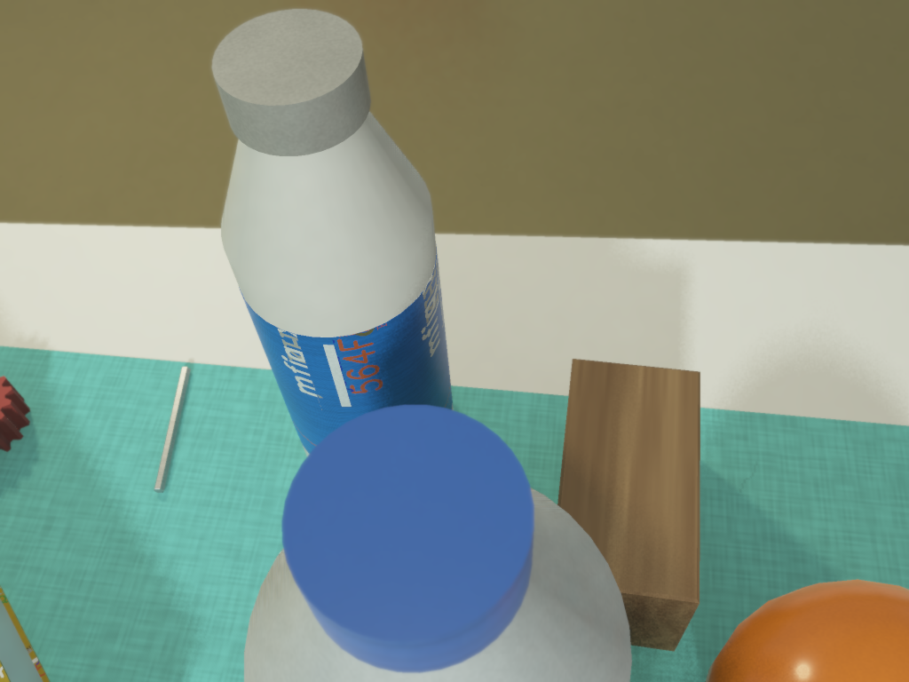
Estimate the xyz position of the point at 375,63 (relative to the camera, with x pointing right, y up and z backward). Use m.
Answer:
(-0.136, 0.475, -1.530)

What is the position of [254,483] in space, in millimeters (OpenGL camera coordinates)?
(-65, -47, -292)

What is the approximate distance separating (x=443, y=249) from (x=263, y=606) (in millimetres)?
217

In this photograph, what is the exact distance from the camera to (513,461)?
4.30 inches

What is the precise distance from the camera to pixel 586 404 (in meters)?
0.253

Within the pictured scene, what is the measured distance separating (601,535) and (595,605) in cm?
9.5

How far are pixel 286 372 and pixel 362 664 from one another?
12.8cm

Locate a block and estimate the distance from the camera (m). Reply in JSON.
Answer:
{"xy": [638, 487], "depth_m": 0.238}

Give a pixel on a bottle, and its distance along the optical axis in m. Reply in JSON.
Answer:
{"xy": [328, 226], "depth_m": 0.191}

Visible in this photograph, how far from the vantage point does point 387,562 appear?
4.04 inches

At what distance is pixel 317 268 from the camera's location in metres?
0.196

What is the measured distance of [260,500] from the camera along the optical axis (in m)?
0.289

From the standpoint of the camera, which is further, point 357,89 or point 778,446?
point 778,446

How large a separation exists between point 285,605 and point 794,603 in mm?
129

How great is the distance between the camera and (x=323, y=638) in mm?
120

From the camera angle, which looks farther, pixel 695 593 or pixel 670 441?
pixel 670 441

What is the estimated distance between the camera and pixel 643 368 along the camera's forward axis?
0.259 metres

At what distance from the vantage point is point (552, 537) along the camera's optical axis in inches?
5.40

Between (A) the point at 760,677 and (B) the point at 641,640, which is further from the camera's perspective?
(B) the point at 641,640
